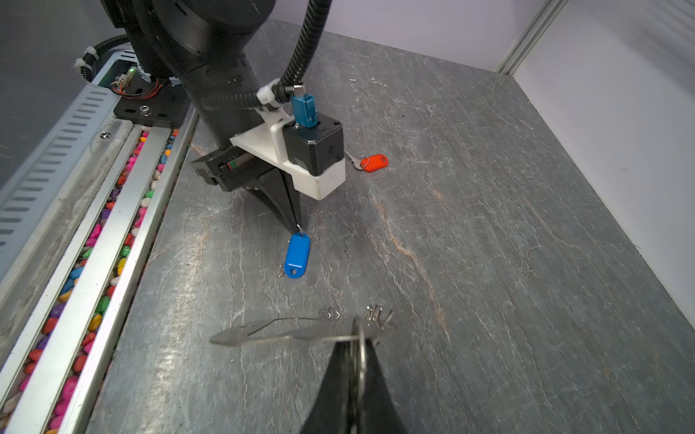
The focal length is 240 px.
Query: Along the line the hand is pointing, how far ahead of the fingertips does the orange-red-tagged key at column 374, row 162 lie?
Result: About 29.0 centimetres
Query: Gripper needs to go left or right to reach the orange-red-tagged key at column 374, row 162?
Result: Right
